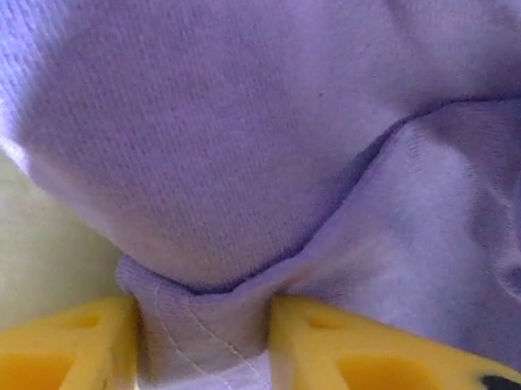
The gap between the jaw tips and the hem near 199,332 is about 0.4 inches.
